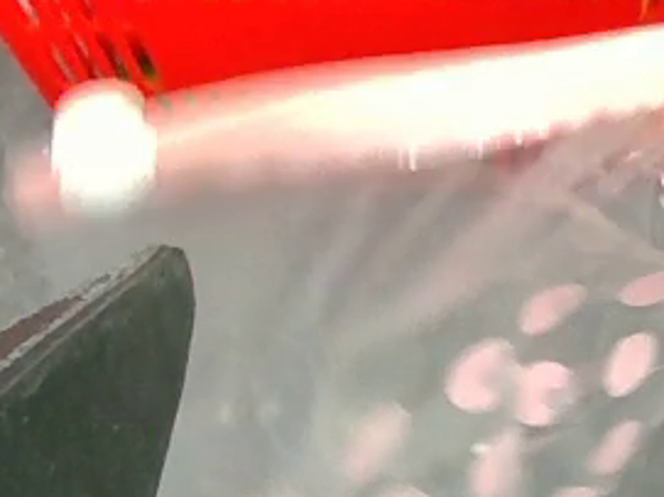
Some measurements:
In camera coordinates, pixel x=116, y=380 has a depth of 128 millimeters.
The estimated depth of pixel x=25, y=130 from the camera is 740 millimeters.
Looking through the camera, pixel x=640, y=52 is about 237 millimeters away.
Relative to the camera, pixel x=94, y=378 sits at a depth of 121 millimeters.
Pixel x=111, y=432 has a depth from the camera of 127 millimeters.
